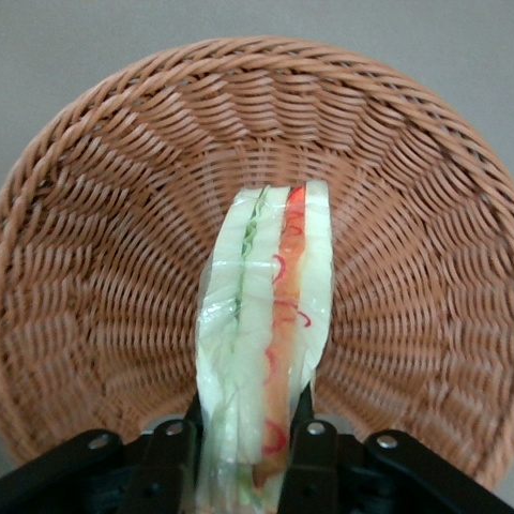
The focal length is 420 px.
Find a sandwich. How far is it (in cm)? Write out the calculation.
Pixel: (265, 343)
Endpoints: (196, 341), (322, 352)
Span in pixels = sqrt((322 - 196)**2 + (352 - 341)**2) = 126 px
Physical span ~ 4.5 cm
Depth = focal length * physical span / span in pixels = 420 * 4.5 / 126 = 15.0 cm
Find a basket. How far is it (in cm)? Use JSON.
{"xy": [84, 269], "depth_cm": 24.3}
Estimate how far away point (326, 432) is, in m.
0.114
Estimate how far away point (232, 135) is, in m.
0.231
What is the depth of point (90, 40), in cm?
24.1
